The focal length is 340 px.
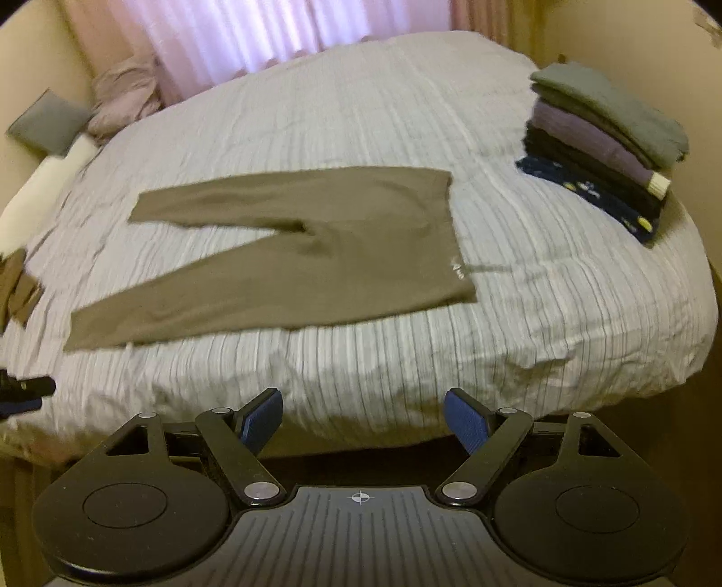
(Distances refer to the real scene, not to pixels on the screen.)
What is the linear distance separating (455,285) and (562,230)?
0.706 feet

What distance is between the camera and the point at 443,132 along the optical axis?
25.29 inches

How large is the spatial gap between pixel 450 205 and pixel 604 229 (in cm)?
26.9

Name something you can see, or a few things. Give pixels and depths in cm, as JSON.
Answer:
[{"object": "bed", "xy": [405, 112], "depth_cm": 71.2}, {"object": "small white waistband logo", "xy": [458, 271], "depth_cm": 42.2}, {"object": "olive leggings", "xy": [316, 253], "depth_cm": 49.6}]

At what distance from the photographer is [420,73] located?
819 millimetres

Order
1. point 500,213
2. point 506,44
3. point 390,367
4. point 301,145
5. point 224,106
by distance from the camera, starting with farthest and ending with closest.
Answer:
1. point 506,44
2. point 224,106
3. point 301,145
4. point 500,213
5. point 390,367

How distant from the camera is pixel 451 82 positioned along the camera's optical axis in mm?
760

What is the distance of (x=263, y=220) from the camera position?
57.3 cm

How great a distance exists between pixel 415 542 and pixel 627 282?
0.506m

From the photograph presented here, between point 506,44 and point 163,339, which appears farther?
point 506,44

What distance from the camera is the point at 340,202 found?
562 millimetres

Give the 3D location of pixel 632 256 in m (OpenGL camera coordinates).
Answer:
(0.427, 0.090, -0.395)

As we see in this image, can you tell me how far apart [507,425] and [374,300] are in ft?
1.139

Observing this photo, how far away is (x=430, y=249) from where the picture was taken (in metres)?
0.453

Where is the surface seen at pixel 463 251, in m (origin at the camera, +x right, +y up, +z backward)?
(0.145, 0.089, -0.457)

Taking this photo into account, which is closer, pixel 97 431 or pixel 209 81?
pixel 97 431

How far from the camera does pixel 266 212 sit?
1.936 ft

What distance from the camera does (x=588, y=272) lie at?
0.396m
